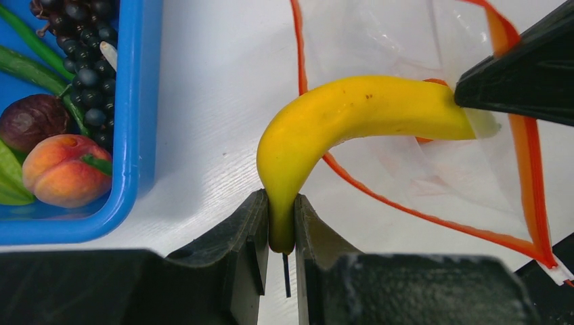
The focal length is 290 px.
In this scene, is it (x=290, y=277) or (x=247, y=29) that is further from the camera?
(x=247, y=29)

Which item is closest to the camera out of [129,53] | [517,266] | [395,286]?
[395,286]

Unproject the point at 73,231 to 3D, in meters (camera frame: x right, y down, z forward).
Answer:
(-0.156, 0.047, 0.208)

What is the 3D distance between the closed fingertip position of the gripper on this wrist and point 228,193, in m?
0.205

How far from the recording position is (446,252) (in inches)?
13.88

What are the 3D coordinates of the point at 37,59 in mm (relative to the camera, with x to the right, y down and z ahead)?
(-295, -123, 338)

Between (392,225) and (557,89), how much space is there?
24.9cm

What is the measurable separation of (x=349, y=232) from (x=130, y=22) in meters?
0.298

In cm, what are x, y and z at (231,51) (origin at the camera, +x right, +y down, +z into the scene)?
(-7.4, -14.2, 36.2)

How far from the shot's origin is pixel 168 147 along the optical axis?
1.128ft

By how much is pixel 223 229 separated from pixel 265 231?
0.028 m

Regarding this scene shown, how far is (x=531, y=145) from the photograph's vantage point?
0.495 ft

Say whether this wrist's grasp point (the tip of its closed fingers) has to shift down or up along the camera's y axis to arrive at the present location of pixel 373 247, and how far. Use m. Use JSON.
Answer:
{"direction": "down", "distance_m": 0.080}

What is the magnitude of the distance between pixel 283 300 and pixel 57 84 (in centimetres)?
34.3

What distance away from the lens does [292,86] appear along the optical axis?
36.2 centimetres

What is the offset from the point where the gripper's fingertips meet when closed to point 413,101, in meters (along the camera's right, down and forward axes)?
(0.070, -0.051, 0.007)

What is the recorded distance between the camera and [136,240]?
330mm

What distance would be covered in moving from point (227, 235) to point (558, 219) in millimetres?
455

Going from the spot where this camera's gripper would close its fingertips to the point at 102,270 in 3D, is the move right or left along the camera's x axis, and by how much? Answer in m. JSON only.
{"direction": "left", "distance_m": 0.016}

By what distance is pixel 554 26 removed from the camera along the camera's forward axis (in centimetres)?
11.9

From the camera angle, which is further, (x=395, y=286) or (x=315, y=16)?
(x=315, y=16)

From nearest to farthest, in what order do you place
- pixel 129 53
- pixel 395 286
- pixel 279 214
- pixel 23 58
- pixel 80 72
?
pixel 395 286 < pixel 279 214 < pixel 129 53 < pixel 80 72 < pixel 23 58

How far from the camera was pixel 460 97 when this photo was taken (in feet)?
0.495

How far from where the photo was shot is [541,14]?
39.6 cm

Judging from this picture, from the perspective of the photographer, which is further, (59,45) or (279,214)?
(59,45)

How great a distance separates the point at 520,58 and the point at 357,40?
0.273 meters

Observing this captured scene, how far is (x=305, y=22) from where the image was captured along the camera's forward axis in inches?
14.67
